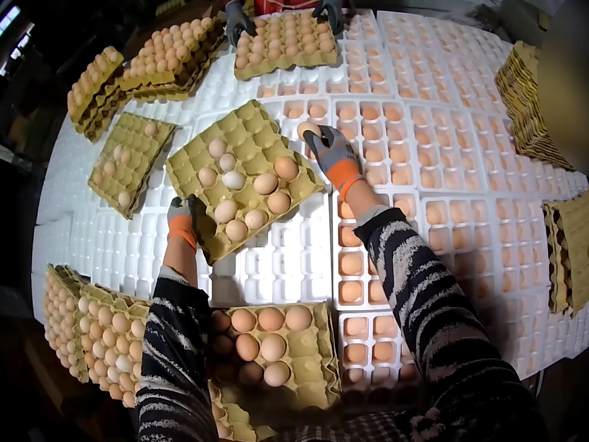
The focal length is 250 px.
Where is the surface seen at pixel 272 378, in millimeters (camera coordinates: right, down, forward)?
(-41, 261, 350)

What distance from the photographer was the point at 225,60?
662 millimetres

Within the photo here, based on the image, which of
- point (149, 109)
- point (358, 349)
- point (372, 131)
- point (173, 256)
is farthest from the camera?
point (149, 109)

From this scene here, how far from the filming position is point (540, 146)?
359 millimetres

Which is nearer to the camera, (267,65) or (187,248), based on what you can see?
(187,248)

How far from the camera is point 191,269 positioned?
15.63 inches

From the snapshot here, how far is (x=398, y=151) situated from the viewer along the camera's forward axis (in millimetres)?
517

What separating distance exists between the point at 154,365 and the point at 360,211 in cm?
39.2

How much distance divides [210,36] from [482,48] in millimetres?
967

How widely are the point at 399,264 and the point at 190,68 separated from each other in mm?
731

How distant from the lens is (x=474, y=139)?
18.54 inches

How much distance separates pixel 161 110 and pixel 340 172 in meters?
0.631

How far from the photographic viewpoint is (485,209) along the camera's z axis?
1.455ft

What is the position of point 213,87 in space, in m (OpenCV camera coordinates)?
(-0.248, -0.394, 0.632)

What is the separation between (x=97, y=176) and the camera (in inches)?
22.73

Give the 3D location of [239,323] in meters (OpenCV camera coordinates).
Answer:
(-0.100, 0.179, 0.401)

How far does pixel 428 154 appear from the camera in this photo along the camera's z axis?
0.500m

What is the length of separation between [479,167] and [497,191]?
77 millimetres

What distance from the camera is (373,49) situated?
59.0cm

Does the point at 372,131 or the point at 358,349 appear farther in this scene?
the point at 372,131

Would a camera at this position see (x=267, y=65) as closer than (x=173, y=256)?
No

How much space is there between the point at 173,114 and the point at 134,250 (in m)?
0.409

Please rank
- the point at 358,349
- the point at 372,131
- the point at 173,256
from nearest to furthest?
the point at 173,256 < the point at 358,349 < the point at 372,131
